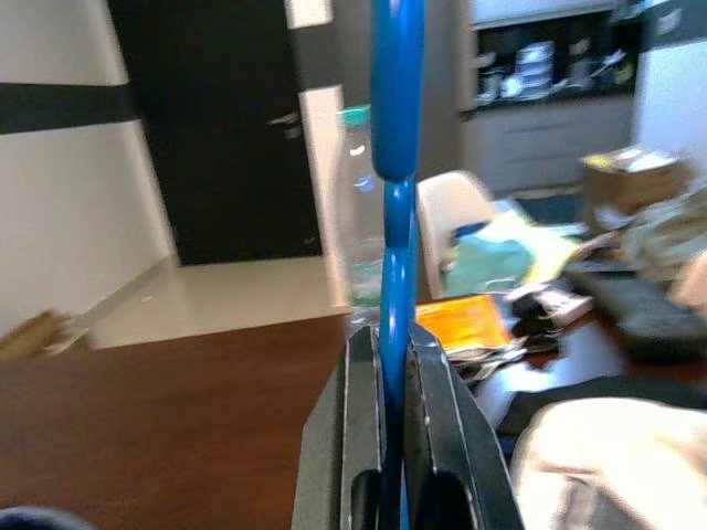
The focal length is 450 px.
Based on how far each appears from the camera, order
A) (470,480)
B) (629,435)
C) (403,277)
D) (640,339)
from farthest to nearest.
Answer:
(640,339) → (629,435) → (403,277) → (470,480)

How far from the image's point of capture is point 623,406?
302 mm

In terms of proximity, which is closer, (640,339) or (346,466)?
(346,466)

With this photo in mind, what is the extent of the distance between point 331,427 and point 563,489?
0.278 m

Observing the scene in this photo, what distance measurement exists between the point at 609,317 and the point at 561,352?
0.342 ft

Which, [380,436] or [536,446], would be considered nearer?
[380,436]

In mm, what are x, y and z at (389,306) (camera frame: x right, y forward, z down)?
(6, 96, 9)

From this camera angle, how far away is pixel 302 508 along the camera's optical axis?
6.5cm

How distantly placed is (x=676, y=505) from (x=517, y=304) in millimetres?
361

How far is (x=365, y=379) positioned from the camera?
0.275 ft

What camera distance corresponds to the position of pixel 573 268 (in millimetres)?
647

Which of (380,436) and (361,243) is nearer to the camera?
(380,436)

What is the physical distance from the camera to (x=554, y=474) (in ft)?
0.990

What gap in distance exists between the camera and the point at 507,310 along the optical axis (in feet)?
1.975

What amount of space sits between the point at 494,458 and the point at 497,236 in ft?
4.179

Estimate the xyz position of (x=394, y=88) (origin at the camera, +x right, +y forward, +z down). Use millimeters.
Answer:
(6, 83, -32)

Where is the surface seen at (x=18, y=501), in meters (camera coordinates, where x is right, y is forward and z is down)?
(-0.302, 0.397, 0.212)

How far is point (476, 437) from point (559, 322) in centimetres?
52.5

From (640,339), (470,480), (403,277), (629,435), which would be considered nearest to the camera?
(470,480)

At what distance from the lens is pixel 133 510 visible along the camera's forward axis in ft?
1.227

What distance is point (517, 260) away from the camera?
1.156 m

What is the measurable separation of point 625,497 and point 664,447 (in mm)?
39

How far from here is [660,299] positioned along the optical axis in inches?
20.52
